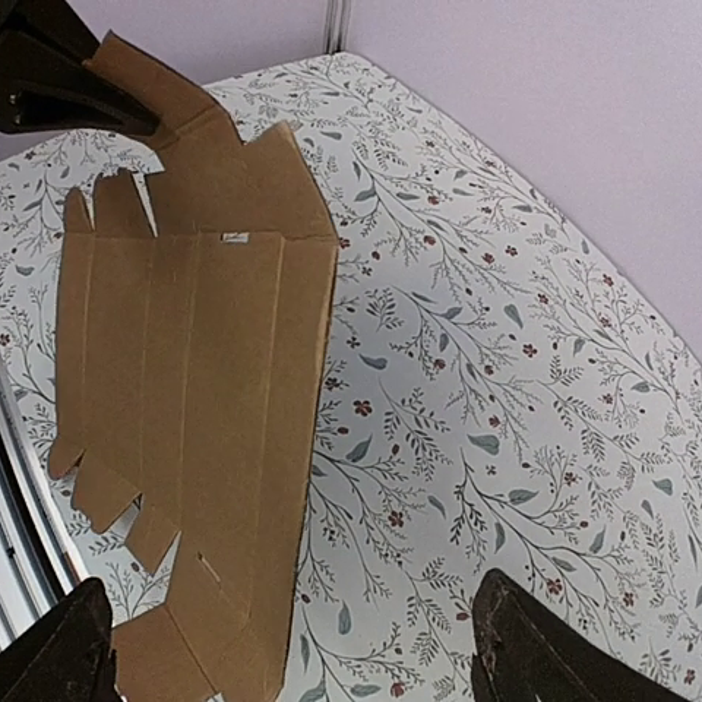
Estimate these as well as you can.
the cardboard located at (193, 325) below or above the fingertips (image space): Above.
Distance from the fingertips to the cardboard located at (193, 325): 6.9 inches.
